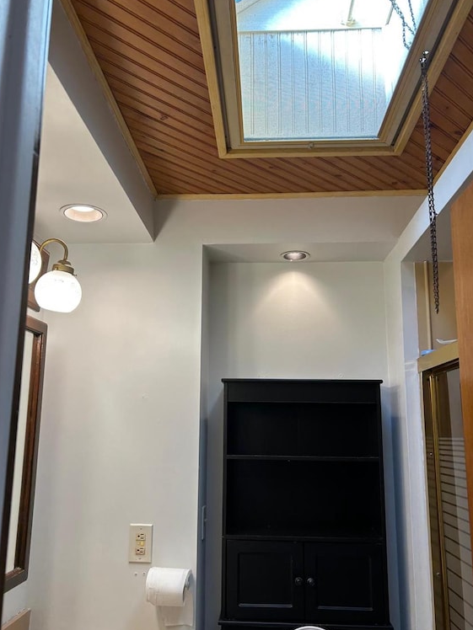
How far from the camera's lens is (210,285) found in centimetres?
256

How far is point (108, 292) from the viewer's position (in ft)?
7.56

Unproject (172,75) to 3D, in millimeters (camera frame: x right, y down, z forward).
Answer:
(-190, -710, 1543)

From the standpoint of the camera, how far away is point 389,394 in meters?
2.38

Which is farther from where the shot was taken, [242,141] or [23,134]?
[242,141]

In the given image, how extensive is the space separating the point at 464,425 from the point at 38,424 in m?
1.61

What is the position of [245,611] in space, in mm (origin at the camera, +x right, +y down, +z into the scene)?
(37, 1190, 2038)

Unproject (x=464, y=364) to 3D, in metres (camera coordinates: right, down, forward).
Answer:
(0.47, 0.10, 1.06)

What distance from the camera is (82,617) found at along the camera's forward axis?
2.03 meters

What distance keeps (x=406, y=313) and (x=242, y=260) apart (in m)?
0.83

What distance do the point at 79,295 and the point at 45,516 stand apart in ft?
3.33

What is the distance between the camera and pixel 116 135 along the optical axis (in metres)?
1.75

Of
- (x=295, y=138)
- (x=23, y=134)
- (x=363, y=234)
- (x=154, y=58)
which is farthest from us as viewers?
(x=363, y=234)

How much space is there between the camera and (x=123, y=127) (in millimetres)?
1795

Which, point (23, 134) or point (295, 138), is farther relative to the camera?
point (295, 138)

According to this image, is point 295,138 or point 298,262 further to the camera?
point 298,262

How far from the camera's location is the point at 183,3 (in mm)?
1278

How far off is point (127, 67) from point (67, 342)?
3.96 ft

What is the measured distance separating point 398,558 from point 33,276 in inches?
74.9

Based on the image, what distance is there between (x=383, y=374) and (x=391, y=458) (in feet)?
1.28

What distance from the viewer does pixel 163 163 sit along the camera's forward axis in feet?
6.79

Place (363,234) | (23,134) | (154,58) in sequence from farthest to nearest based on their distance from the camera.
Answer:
(363,234) → (154,58) → (23,134)

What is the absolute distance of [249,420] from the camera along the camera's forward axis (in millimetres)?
2432
